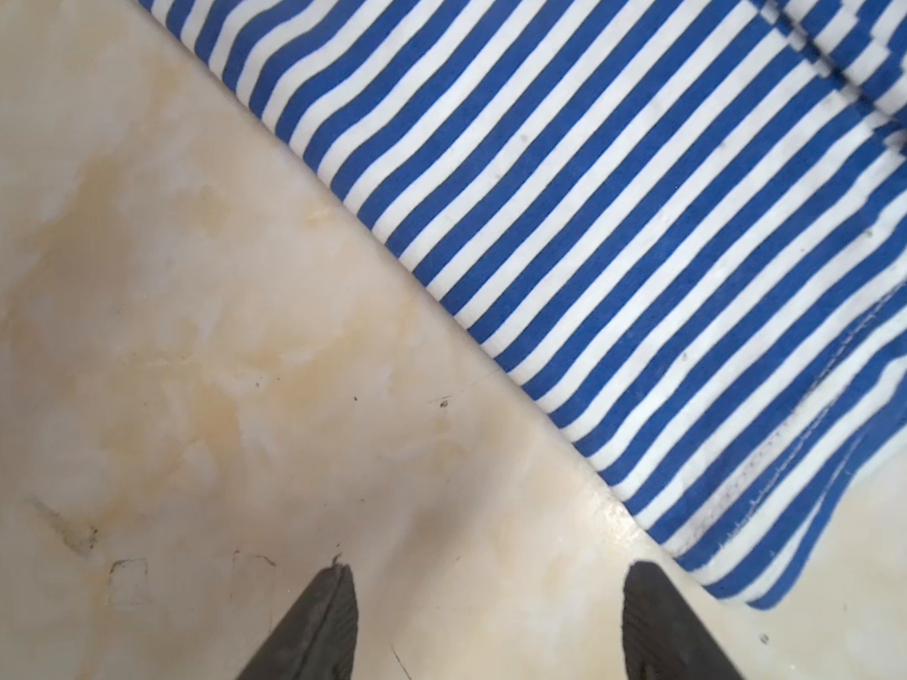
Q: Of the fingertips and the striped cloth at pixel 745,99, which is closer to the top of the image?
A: The striped cloth at pixel 745,99.
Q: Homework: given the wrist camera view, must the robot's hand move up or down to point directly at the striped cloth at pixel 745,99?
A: Up.
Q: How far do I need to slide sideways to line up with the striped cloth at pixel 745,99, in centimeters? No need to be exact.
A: Right by 7 cm.
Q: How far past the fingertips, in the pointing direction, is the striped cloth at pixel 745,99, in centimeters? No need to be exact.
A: Roughly 8 cm.
